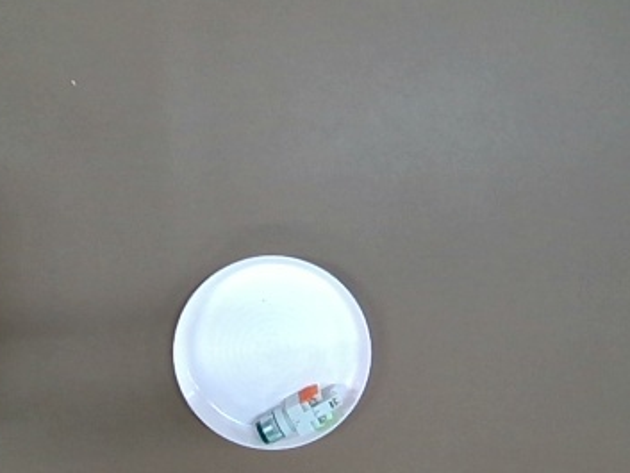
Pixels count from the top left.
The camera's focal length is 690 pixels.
real distance the pink plate located at (270, 356) to pixel (339, 302)	84 mm
estimated 3D distance, pixel (59, 259) to pixel (106, 74)	178 mm
depth of the pink plate located at (270, 356)	654 mm
